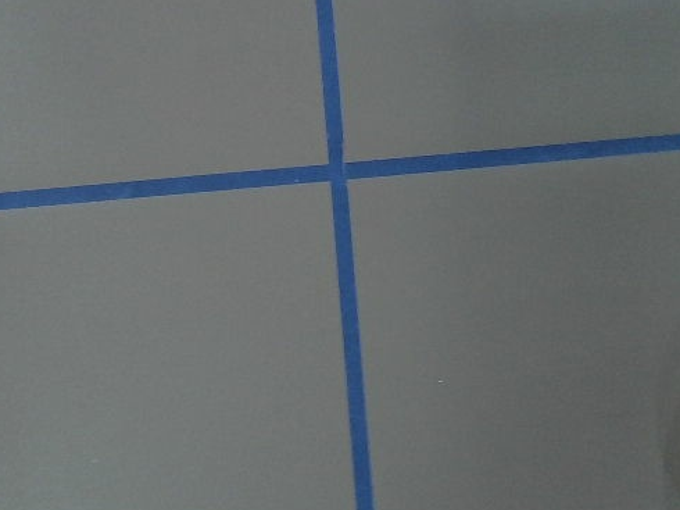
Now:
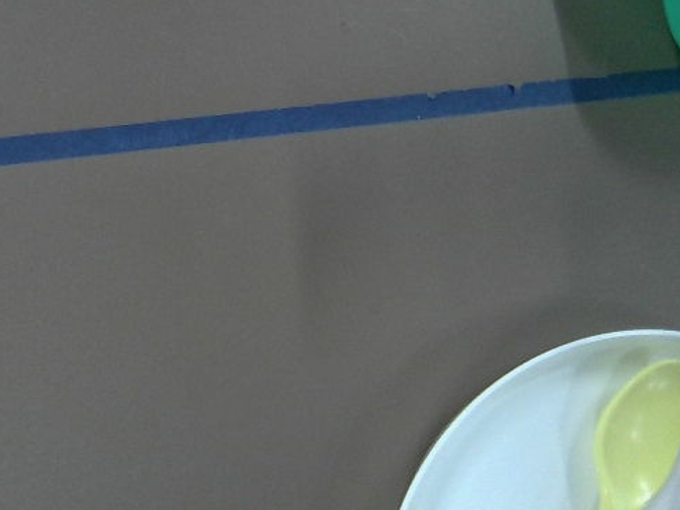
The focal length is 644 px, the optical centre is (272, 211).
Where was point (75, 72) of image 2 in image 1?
[508, 113]
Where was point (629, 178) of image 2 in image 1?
out of view
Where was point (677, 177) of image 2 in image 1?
out of view
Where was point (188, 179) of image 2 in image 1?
[576, 180]
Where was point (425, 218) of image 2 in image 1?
out of view
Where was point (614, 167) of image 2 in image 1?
out of view
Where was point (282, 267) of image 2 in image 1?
[635, 236]
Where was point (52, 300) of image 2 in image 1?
[494, 251]
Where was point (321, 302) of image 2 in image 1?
[659, 259]
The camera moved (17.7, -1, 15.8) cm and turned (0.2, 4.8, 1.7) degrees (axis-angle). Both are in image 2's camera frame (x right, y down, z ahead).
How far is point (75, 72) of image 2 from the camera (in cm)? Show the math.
In image 1: (508, 113)
Lens distortion: small
Without the rotation = (508, 113) rotated by (-0.2, -4.8, -1.7) degrees = (446, 112)
Parallax in x = 446 − 75 = 371 px
Pixels from centre = 446 − 272 = 174 px
Depth = (focal length × move right − pixels from centre × move ahead) ÷ parallax = (644 × 17.7 − 174 × 15.8) ÷ 371 = (11398.8 − 2749.2) ÷ 371 = 8649.6 ÷ 371 = 23.3 cm
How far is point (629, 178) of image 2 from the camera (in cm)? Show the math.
In image 1: out of view, so can't triangulate
Depth by eye ≈ 24.4 cm
